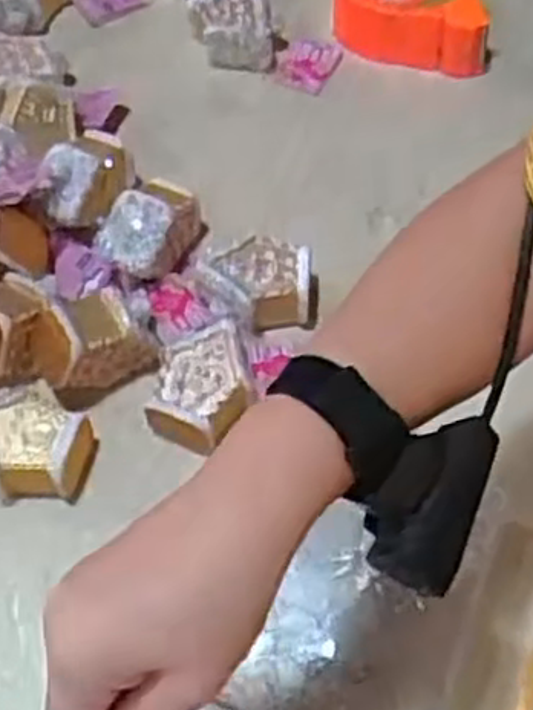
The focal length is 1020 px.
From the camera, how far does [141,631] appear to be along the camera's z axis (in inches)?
15.04

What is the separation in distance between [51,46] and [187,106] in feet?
0.431

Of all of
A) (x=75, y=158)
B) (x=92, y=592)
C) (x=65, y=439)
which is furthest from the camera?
(x=75, y=158)

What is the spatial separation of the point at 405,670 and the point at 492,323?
0.295 m

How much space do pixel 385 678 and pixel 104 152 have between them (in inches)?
16.82

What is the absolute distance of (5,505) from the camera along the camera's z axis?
700 mm

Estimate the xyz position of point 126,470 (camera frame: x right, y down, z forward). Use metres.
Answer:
(-0.095, 0.077, 0.712)

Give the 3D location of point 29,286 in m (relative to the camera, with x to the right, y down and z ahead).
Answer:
(-0.170, -0.050, 0.740)

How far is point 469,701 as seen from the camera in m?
0.633

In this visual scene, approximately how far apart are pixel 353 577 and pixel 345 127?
0.387 m

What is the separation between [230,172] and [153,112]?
96mm

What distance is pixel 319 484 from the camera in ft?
1.317

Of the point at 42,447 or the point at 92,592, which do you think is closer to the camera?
the point at 92,592

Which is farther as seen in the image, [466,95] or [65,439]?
[466,95]

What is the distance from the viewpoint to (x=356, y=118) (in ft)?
2.837

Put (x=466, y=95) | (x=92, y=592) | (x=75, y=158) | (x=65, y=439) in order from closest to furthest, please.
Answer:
(x=92, y=592) → (x=65, y=439) → (x=75, y=158) → (x=466, y=95)

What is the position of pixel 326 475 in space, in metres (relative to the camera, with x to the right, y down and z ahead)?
(0.024, 0.046, 0.402)

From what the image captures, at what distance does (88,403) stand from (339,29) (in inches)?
15.87

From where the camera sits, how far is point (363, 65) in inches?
35.05

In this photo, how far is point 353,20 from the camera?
877 mm

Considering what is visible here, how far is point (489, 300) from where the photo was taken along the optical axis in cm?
42.9

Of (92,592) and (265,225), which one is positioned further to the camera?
(265,225)

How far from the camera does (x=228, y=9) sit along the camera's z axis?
2.862 ft
